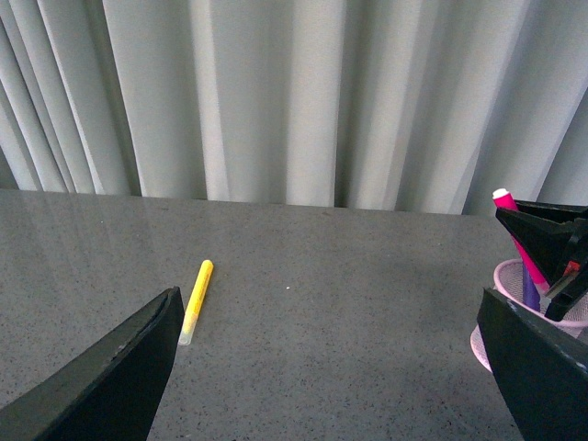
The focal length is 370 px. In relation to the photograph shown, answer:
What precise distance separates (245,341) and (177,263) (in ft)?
0.580

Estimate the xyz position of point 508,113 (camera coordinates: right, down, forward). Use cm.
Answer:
(35.8, -18.8, 60.7)

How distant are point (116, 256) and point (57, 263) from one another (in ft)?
0.255

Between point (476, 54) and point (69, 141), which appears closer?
point (476, 54)

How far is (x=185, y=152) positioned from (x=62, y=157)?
0.702 ft

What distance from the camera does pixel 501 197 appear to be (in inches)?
12.60

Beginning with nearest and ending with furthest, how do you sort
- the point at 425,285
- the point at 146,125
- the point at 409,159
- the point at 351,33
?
1. the point at 425,285
2. the point at 351,33
3. the point at 146,125
4. the point at 409,159

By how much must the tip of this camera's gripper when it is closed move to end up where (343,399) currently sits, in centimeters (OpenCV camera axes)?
(3.8, 14.2, 24.3)

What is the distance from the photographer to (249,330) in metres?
0.415

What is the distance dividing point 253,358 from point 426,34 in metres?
0.494

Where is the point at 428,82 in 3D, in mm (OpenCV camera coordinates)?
(215, -229, 582)

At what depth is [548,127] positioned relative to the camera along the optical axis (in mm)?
577

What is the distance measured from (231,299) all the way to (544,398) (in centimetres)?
40.7

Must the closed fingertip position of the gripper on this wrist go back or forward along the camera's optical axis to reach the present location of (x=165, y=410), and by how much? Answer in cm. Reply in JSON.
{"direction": "forward", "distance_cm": 22.7}

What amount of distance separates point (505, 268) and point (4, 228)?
71.7 cm

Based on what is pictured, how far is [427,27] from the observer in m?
0.516

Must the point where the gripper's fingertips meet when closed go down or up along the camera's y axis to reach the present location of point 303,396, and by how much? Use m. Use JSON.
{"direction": "down", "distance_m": 0.140}

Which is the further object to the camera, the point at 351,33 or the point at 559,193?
the point at 559,193

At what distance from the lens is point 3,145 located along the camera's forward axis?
0.647 metres

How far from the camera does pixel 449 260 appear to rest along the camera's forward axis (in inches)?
21.65

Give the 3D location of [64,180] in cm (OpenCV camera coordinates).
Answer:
(-43.0, -8.5, 68.3)

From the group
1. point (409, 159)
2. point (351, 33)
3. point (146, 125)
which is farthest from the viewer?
point (409, 159)

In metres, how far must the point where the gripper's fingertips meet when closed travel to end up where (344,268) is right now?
0.426

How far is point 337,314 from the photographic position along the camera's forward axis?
0.442 meters

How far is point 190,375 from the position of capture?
36.1 cm

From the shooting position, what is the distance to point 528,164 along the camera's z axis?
613 mm

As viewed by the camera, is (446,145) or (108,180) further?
(108,180)
